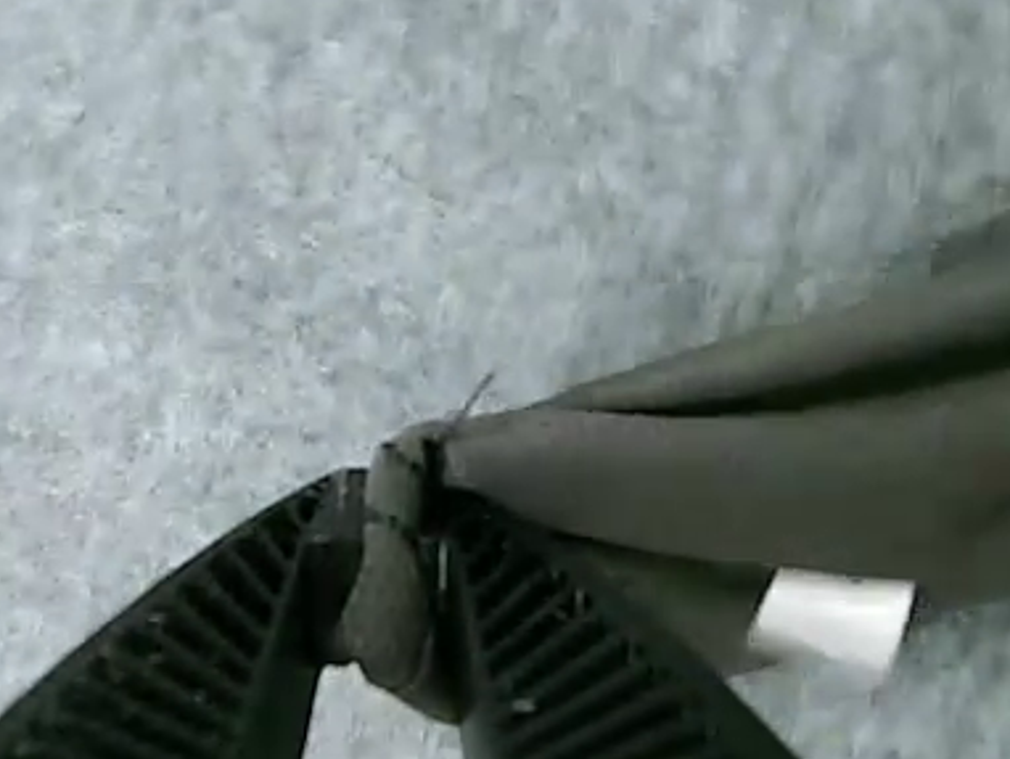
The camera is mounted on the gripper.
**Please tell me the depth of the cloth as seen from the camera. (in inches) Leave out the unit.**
5.5

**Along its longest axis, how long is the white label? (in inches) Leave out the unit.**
0.7

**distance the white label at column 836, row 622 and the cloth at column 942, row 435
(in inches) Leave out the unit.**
1.1

